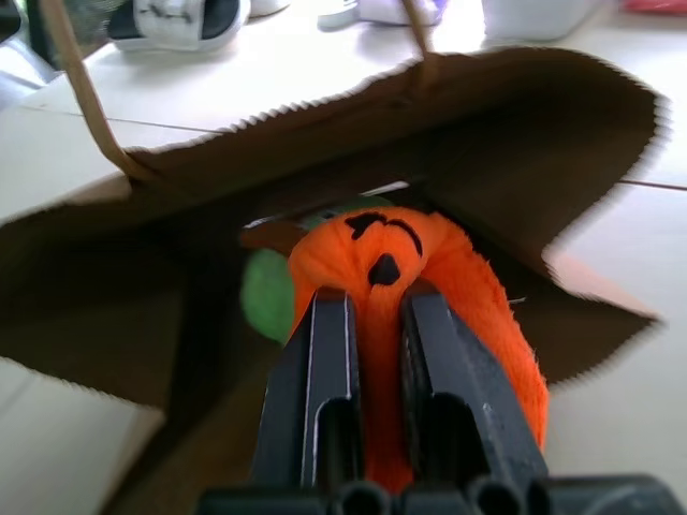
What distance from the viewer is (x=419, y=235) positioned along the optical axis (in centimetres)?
10.6

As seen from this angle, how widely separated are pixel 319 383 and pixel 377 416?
0.066ft

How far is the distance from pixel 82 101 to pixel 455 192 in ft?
0.38

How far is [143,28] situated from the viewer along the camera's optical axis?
524mm

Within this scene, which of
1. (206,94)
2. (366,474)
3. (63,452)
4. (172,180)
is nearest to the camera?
(366,474)

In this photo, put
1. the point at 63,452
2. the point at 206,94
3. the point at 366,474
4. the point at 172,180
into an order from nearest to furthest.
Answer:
the point at 366,474 → the point at 172,180 → the point at 63,452 → the point at 206,94

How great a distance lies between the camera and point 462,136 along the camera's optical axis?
142 mm

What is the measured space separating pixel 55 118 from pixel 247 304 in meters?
0.48

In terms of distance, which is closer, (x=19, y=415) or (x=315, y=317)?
(x=315, y=317)

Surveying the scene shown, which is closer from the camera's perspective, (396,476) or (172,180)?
(396,476)

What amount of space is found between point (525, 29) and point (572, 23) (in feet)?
0.14

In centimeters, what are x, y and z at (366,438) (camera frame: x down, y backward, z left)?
(3.3, -7.7, -0.5)

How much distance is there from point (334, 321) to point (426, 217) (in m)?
0.05

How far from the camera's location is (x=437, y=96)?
4.16 inches

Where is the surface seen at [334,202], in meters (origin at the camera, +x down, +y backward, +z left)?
(-0.021, -0.161, 0.001)

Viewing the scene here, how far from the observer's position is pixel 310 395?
0.06 metres

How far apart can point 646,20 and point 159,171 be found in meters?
0.40

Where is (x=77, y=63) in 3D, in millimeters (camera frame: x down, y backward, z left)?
(-48, -103, 64)

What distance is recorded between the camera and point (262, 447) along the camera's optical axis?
0.193 feet

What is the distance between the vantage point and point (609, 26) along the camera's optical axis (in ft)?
1.11

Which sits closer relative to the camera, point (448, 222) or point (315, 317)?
point (315, 317)

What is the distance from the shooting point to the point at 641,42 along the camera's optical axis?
31.4cm

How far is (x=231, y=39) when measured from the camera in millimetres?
505
